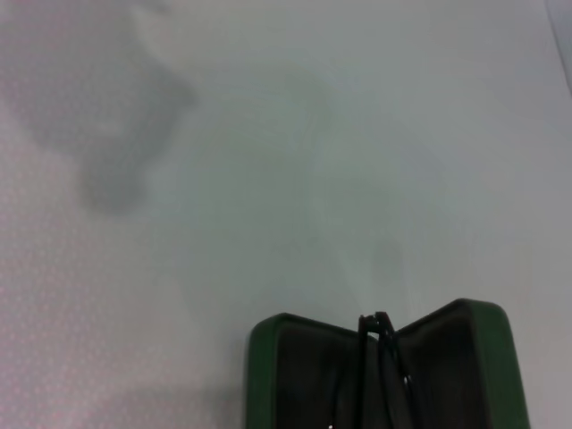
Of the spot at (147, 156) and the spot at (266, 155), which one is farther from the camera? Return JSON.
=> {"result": "spot at (266, 155)"}
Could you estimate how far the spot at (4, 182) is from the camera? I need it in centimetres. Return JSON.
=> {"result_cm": 17.1}
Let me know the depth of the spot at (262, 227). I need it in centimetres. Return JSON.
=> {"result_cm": 22.4}
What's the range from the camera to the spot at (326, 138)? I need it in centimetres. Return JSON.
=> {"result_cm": 27.0}
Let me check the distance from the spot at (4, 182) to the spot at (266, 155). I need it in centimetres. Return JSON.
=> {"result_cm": 10.7}
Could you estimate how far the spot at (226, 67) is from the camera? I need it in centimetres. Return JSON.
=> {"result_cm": 24.7}
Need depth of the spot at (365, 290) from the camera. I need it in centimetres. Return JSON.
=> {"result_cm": 24.5}
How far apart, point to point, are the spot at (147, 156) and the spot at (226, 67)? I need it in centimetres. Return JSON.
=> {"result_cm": 6.7}
